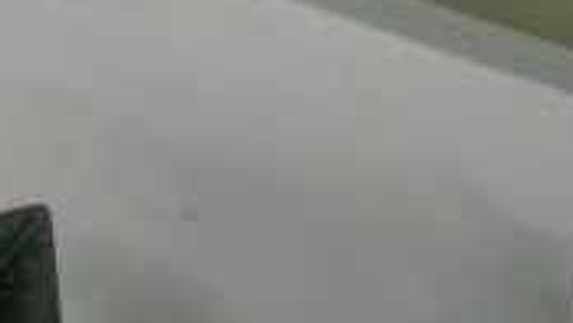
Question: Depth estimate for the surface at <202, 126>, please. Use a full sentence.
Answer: The surface at <202, 126> appears at a camera distance of 135 millimetres.

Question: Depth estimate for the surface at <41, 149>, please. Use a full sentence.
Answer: The surface at <41, 149> appears at a camera distance of 133 millimetres.

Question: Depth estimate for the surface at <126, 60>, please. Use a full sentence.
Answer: The surface at <126, 60> appears at a camera distance of 145 millimetres.

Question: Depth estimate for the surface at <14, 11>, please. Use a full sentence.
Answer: The surface at <14, 11> appears at a camera distance of 152 millimetres.

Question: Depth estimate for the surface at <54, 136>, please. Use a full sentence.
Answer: The surface at <54, 136> appears at a camera distance of 134 millimetres.

